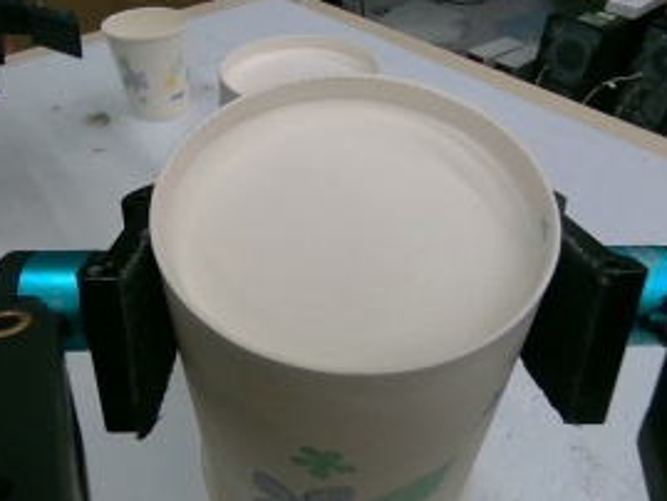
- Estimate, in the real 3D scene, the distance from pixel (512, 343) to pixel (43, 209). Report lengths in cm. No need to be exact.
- 39 centimeters
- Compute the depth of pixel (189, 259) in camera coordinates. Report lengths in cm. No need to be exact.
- 8 centimeters
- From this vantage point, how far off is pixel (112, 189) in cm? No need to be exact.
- 40 centimeters
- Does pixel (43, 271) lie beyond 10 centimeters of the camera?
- No
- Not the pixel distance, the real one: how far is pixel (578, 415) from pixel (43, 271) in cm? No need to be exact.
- 9 centimeters
